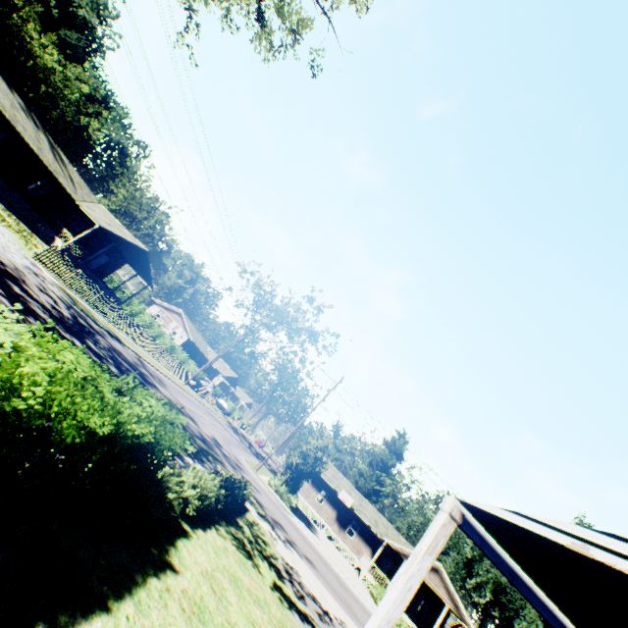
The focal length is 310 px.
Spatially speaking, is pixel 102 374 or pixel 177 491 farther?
pixel 177 491

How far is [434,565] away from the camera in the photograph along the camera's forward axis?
32.2 metres

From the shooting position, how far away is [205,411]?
32.7 meters

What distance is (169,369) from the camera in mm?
33406

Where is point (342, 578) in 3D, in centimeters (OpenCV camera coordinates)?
(209, 1912, 2270)

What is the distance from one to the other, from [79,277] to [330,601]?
22.4m

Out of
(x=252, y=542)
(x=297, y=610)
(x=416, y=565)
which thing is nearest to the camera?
(x=416, y=565)

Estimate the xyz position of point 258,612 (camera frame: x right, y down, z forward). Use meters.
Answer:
(-1.29, 6.95, 7.30)

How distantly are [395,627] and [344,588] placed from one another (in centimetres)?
821

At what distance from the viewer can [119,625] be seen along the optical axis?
12.7ft

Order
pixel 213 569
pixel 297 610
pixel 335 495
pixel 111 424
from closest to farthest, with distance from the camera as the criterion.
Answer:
pixel 111 424, pixel 213 569, pixel 297 610, pixel 335 495

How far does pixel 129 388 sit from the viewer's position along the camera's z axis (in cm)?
476

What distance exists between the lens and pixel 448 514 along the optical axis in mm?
5660

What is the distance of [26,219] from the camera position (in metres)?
29.3

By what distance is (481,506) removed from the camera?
5.29 m

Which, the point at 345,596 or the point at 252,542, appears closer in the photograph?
the point at 252,542

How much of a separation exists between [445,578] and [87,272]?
4748cm

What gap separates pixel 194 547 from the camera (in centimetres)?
716

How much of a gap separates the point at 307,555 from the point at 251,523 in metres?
7.40

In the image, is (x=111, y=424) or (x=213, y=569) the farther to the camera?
(x=213, y=569)

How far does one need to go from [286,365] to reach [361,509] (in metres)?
38.1

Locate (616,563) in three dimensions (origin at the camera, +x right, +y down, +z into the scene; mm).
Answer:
(3329, 2746, 3453)

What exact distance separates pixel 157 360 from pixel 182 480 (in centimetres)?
2652
